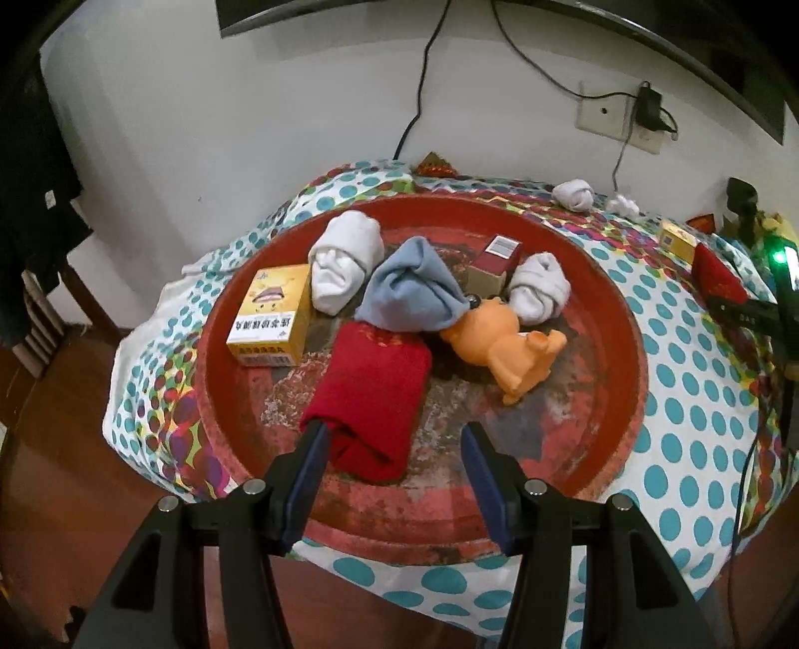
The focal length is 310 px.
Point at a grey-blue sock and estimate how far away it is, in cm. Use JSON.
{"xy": [411, 295], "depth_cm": 15.4}
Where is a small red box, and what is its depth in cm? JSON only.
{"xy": [494, 264], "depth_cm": 22.8}
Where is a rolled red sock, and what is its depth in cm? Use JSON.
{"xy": [372, 390], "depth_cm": 14.4}
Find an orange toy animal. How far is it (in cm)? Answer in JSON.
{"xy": [505, 340], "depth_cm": 16.8}
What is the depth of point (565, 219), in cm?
33.4
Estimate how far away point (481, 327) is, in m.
0.173
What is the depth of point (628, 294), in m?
0.241
